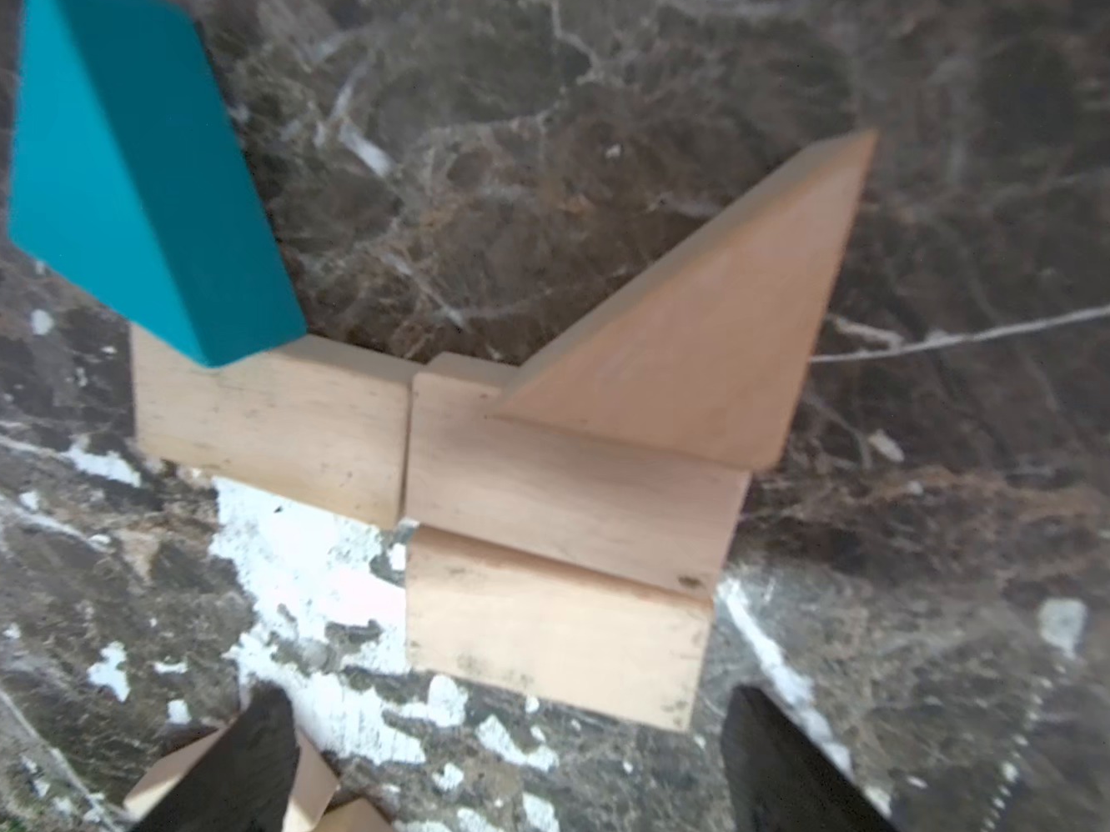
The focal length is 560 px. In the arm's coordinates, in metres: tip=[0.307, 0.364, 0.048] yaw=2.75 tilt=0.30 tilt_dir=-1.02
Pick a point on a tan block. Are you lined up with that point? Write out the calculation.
Tan block: at (532, 624)
Going straight down, the gripper lands at: (534, 643)
Error right in the picture ≈ 0.001 m
Error up in the picture ≈ 0.004 m
Picture right, in the arm's axes = (cos(yaw), sin(yaw)) = (cos(2.75), sin(2.75)) = (-0.924, 0.382)
Picture up, in the arm's axes = (-sin(yaw), cos(yaw)) = (-0.382, -0.924)
Move = error right × picture right + error up × picture up = 0.001 × (-0.924, 0.382) + 0.004 × (-0.382, -0.924) = (-0.002, -0.003) m
Target = tip + move = (0.307, 0.364) + (-0.002, -0.003) = (0.305, 0.361) m
Length of the move = √((-0.002)² + (-0.003)²) = 0.004 m
Lined up (within 0.02 m)? 0.004 < 0.02, so yes
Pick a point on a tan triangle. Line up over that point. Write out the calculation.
Tan triangle: at (676, 371)
Going straight down, the gripper lands at: (534, 643)
Error right in the picture ≈ 0.023 m
Error up in the picture ≈ 0.058 m
Picture right, in the arm's axes = (cos(yaw), sin(yaw)) = (cos(2.75), sin(2.75)) = (-0.924, 0.382)
Picture up, in the arm's axes = (-sin(yaw), cos(yaw)) = (-0.382, -0.924)
Move = error right × picture right + error up × picture up = 0.023 × (-0.924, 0.382) + 0.058 × (-0.382, -0.924) = (-0.043, -0.045) m
Target = tip + move = (0.307, 0.364) + (-0.043, -0.045) = (0.264, 0.319) m
Length of the move = √((-0.043)² + (-0.045)²) = 0.062 m
Lined up before moving (within 0.02 m)? 0.062 ≥ 0.02, so no
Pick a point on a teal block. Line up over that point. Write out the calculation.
Teal block: at (138, 208)
Going straight down, the gripper lands at: (534, 643)
Error right in the picture ≈ -0.059 m
Error up in the picture ≈ 0.077 m
Picture right, in the arm's axes = (cos(yaw), sin(yaw)) = (cos(2.75), sin(2.75)) = (-0.924, 0.382)
Picture up, in the arm's axes = (-sin(yaw), cos(yaw)) = (-0.382, -0.924)
Move = error right × picture right + error up × picture up = -0.059 × (-0.924, 0.382) + 0.077 × (-0.382, -0.924) = (0.025, -0.094) m
Target = tip + move = (0.307, 0.364) + (0.025, -0.094) = (0.332, 0.270) m
Length of the move = √(0.025² + (-0.094)²) = 0.097 m
Lined up before moving (within 0.02 m)? 0.097 ≥ 0.02, so no
